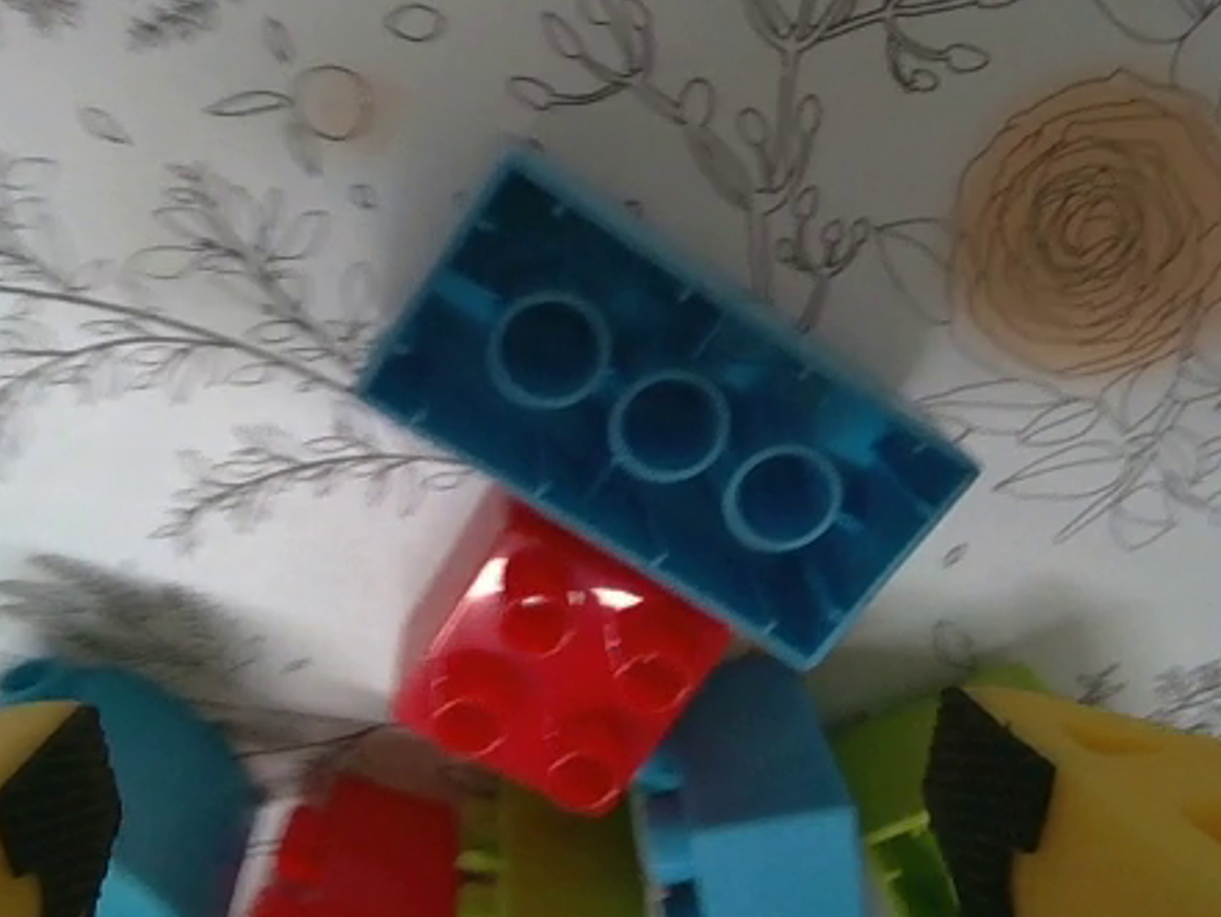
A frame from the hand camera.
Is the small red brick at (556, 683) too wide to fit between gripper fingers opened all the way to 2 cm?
yep
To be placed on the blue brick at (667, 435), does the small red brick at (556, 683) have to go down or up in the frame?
up
